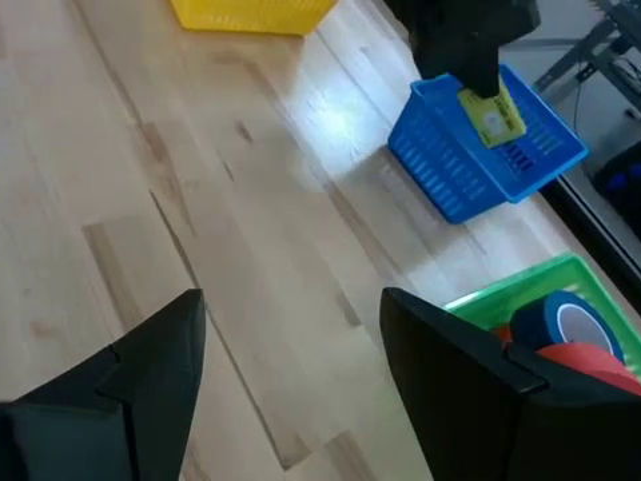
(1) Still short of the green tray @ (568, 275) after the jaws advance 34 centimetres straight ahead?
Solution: No.
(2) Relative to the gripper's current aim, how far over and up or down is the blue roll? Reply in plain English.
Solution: 16.2 centimetres to the right and 7.9 centimetres down to line up with the blue roll.
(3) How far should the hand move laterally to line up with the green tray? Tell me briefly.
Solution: Approximately 19.2 centimetres to the right.
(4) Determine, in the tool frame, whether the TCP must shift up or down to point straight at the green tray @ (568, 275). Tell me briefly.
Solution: It's down.
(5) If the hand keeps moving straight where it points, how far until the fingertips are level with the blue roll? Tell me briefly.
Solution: Around 12.4 centimetres to go.
